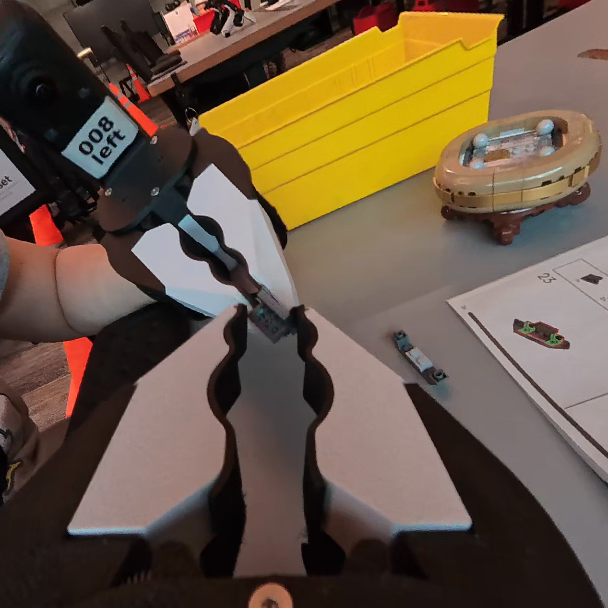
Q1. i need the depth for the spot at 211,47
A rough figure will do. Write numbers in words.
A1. one hundred sixty centimetres

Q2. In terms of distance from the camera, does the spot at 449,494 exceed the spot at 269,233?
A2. no

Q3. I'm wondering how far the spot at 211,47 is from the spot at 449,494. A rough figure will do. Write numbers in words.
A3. one hundred eighty-nine centimetres

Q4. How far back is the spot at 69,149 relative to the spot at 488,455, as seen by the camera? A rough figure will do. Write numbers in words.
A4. thirteen centimetres

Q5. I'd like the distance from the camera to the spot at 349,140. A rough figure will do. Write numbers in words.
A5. thirty-seven centimetres

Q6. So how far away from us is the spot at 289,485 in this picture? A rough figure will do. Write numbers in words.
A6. twenty centimetres

